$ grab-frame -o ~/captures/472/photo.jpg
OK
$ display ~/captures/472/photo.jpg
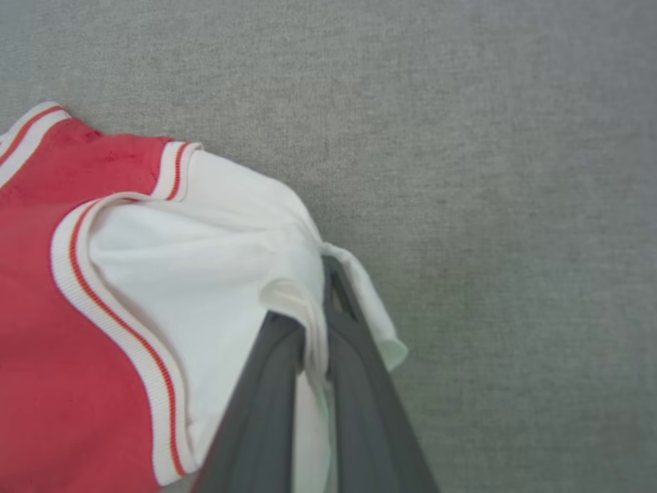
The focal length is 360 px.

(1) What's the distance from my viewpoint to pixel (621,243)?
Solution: Maybe 13.4 cm.
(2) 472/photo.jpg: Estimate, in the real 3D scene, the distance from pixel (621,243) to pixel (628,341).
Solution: About 3.6 cm apart.
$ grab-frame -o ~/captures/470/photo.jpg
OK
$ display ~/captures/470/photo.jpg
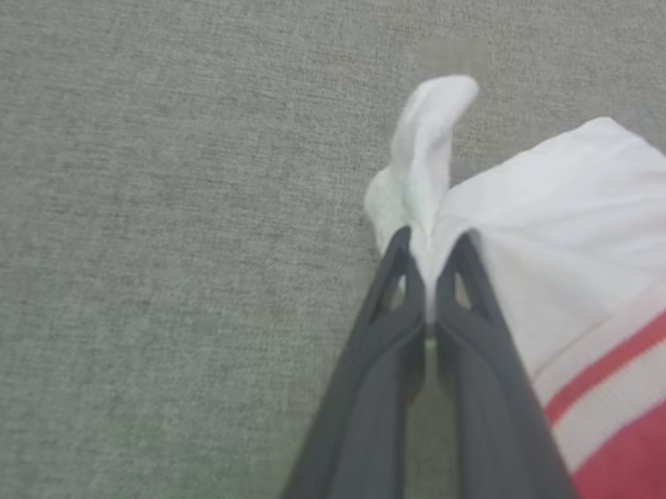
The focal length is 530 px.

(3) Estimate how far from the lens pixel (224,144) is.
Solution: Pixel (224,144) sits about 16.3 cm away.
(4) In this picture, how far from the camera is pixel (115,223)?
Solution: Its depth is about 15.3 cm.
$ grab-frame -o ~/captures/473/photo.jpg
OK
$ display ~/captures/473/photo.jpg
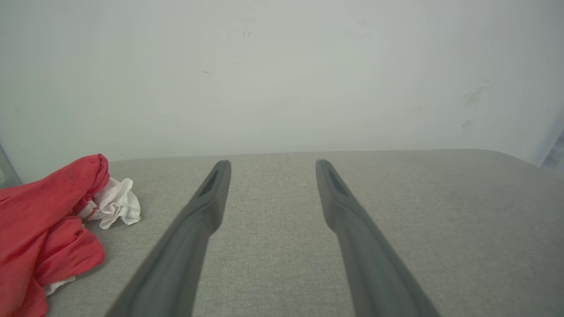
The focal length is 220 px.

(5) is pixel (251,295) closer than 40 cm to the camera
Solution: Yes.
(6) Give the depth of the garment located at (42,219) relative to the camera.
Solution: Close to 20.4 cm.
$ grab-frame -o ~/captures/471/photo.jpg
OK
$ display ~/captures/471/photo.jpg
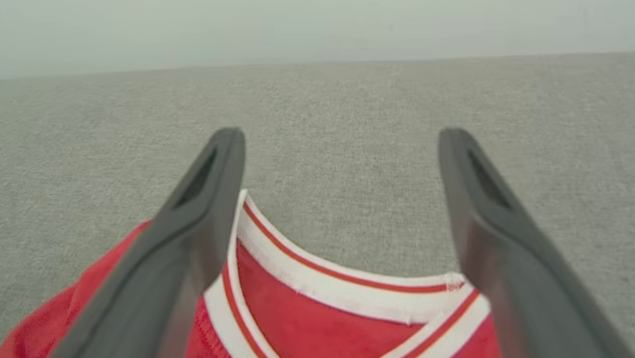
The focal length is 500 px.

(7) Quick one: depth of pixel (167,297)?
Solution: Roughly 7.3 cm.
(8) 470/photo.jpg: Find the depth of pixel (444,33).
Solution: Depth: 18.8 cm.
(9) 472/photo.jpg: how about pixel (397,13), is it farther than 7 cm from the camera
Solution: Yes.
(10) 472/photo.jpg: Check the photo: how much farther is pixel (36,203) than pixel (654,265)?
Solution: Roughly 2.8 cm farther from the camera.
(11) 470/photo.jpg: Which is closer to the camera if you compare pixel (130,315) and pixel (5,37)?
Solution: The nearer one is pixel (130,315).
